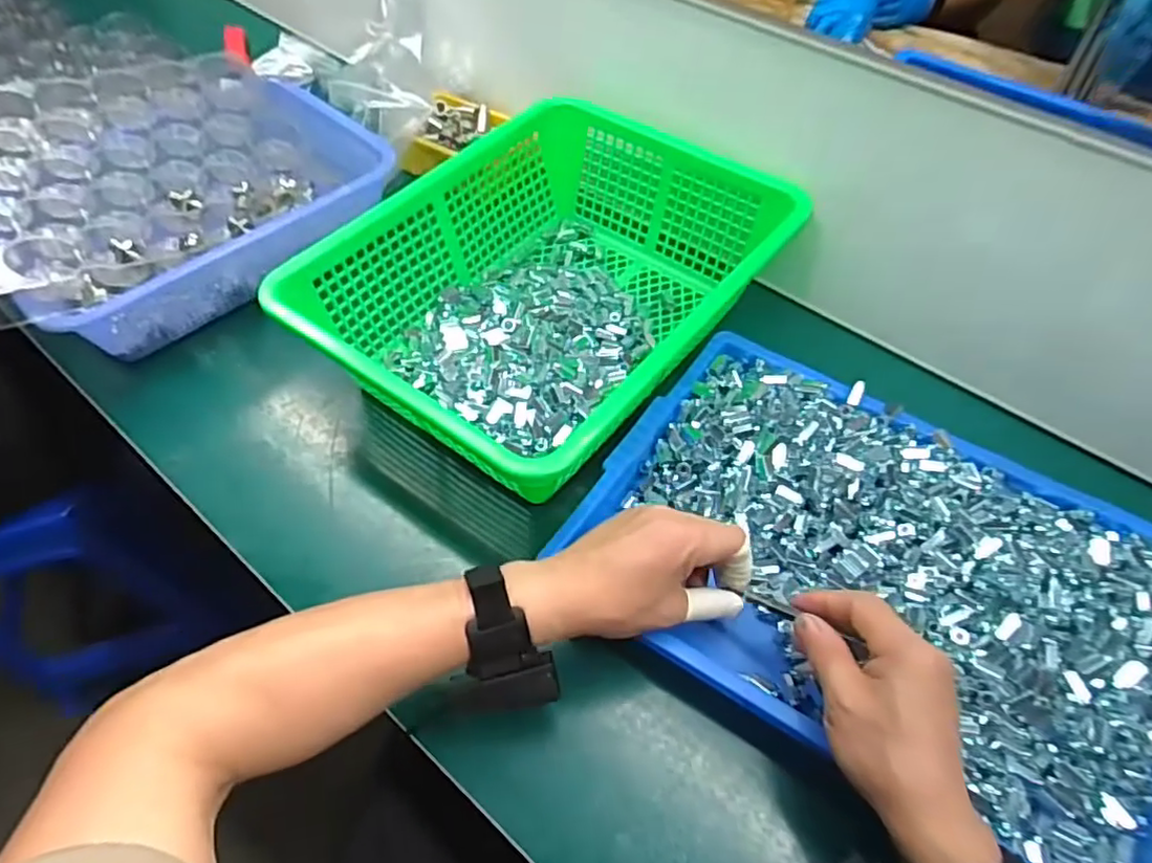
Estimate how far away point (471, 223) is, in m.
0.541
